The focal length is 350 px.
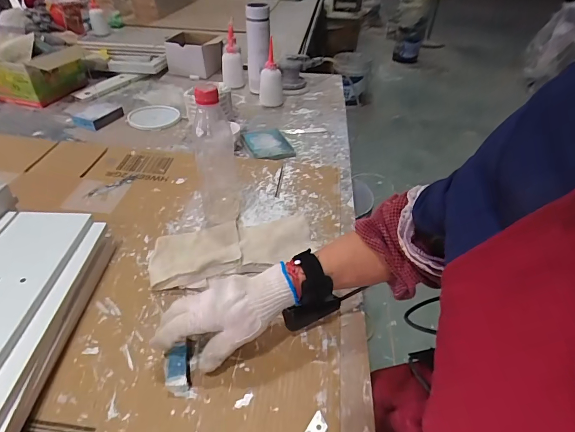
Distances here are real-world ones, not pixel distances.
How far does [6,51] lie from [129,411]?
3.160ft

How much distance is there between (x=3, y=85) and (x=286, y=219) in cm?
83.5

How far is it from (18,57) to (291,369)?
0.99 metres

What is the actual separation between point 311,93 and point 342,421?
90.8cm

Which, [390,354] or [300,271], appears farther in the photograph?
[390,354]

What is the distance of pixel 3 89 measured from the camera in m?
0.89

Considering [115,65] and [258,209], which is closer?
[258,209]

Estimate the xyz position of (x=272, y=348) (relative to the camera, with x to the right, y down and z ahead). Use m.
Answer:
(-0.018, 0.160, 0.427)

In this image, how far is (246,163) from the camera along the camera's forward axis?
735 millimetres

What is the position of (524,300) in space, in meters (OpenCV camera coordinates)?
(0.117, 0.042, 0.175)

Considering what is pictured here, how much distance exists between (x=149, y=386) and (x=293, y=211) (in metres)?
0.35

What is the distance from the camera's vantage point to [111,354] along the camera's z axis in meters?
0.42

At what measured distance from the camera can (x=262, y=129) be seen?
0.88 meters

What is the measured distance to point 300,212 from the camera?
0.63m

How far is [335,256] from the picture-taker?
40.2 cm

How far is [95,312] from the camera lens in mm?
457

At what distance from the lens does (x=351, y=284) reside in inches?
16.08

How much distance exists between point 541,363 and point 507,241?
0.06m

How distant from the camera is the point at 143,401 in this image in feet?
1.25

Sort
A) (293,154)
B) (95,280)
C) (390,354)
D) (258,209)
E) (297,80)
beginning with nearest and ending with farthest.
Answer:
1. (95,280)
2. (258,209)
3. (293,154)
4. (297,80)
5. (390,354)

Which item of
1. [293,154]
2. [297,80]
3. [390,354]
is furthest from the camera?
[390,354]

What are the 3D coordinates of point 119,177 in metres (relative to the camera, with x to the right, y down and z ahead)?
(-0.327, -0.076, 0.689)
